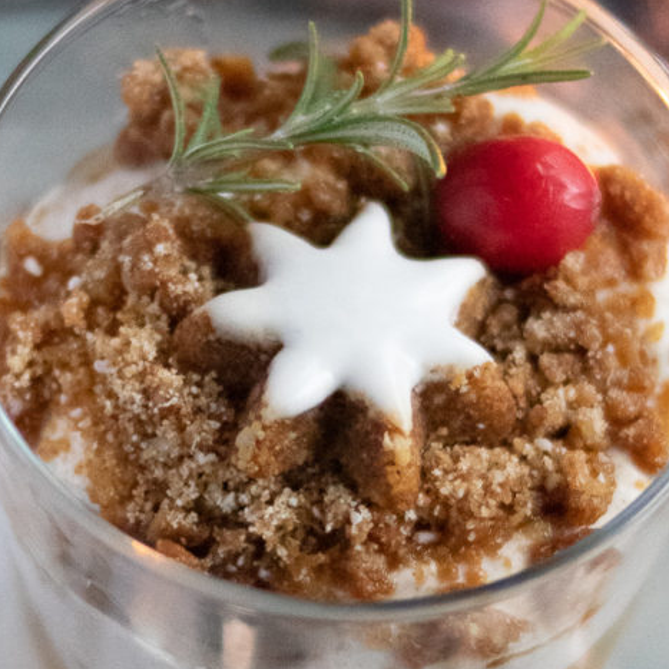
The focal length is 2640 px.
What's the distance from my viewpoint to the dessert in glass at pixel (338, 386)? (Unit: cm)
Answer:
Looks like 25.7cm.
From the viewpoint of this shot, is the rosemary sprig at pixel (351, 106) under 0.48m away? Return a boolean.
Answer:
True
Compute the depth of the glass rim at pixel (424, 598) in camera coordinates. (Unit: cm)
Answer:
Depth: 24.6cm.
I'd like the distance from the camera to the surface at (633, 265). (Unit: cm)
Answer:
It's roughly 27.7cm from the lens.
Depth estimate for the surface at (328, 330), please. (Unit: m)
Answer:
Close to 0.258m.
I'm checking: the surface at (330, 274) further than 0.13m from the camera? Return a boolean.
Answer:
True
